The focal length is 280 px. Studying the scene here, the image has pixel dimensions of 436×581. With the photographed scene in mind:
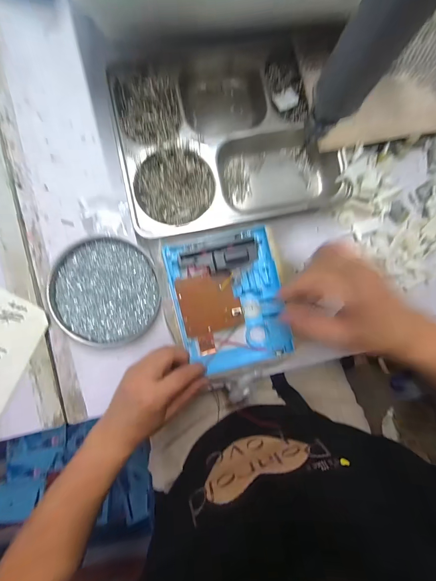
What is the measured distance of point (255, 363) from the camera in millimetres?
355

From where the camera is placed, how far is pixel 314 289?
24.3cm

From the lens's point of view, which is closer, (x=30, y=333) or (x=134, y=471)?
(x=30, y=333)

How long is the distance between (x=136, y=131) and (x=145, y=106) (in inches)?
1.26

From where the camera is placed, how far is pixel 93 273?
36.4 centimetres

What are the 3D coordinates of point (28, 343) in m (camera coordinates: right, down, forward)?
(-0.242, 0.067, 0.357)

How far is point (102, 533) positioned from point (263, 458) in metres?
0.427

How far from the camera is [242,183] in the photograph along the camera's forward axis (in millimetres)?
377

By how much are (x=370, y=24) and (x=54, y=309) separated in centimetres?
38.5

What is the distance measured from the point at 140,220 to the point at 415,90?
407mm

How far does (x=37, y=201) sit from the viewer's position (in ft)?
1.204

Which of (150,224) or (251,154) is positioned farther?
(251,154)

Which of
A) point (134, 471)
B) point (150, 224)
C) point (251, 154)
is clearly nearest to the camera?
point (150, 224)

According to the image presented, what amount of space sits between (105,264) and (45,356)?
0.467ft

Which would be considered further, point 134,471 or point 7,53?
point 134,471

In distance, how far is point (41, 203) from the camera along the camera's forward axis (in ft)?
1.205

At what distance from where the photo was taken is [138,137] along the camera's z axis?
0.337 m

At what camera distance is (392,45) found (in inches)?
5.63

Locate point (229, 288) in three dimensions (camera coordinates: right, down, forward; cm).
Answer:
(1.4, -0.2, 34.8)

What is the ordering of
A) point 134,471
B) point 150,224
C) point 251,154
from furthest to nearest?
1. point 134,471
2. point 251,154
3. point 150,224

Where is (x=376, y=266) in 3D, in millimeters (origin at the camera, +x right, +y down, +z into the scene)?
(226, -35, 400)

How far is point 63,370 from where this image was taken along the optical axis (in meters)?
0.368

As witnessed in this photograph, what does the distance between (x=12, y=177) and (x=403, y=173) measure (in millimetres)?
543
